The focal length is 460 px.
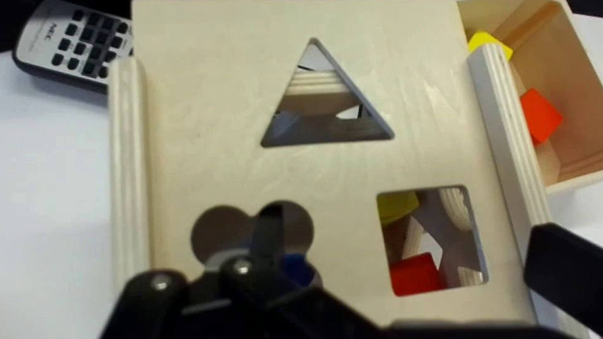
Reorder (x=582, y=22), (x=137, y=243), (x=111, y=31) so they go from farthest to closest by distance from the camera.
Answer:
(x=582, y=22) → (x=111, y=31) → (x=137, y=243)

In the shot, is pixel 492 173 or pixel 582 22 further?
pixel 582 22

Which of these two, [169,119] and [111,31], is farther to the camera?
[111,31]

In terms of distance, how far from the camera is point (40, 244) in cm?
25.5

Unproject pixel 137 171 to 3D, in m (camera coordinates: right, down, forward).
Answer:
(-0.050, 0.001, 0.141)

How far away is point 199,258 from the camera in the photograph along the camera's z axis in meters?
0.14

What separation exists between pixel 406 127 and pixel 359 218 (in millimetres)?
38

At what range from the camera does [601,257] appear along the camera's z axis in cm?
12.1

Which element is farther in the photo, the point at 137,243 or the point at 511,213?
the point at 511,213

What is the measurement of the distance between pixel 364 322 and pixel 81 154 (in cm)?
23.5

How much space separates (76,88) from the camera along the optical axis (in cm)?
28.0

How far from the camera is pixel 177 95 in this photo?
15.3cm

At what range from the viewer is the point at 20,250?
0.25 metres

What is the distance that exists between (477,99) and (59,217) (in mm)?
227

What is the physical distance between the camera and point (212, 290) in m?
0.11

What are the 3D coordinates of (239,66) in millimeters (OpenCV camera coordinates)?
(-21, -35, 158)

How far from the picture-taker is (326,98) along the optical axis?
0.17 meters

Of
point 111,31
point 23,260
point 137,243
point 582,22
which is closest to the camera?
point 137,243

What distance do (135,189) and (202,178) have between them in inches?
0.80

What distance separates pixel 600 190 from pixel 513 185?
22.8cm

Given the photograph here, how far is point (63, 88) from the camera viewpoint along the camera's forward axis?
0.924 ft

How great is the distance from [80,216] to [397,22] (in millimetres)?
202

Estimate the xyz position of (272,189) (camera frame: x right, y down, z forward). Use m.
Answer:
(-0.009, 0.007, 0.151)
